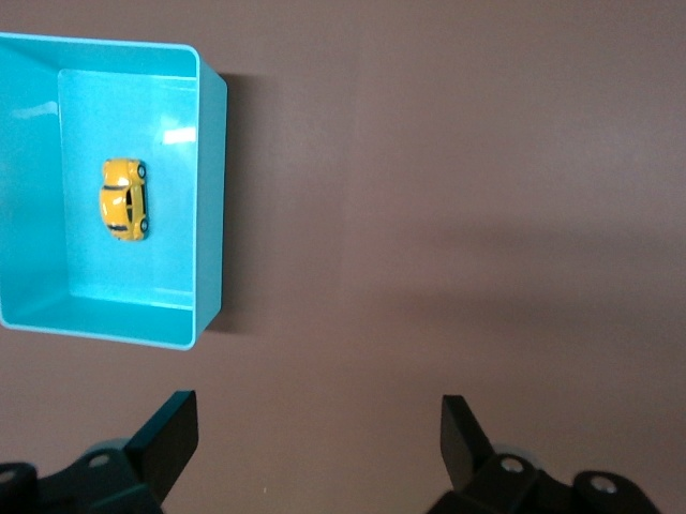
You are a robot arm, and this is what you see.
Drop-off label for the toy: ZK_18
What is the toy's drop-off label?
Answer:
ZK_18
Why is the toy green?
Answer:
The toy isn't green; it's yellow.
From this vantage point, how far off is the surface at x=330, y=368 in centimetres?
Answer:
Depth: 56.5 cm.
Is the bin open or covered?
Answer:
The bin is open, with no lid on it.
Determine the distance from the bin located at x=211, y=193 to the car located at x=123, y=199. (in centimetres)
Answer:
Roughly 11.9 cm in a straight line.
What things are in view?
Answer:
A blue bin, a yellow toy car inside it, a brown surface and two black gripper fingers are in view.
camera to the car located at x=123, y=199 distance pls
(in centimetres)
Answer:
Looks like 50.9 cm.
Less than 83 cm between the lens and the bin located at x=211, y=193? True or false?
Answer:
true
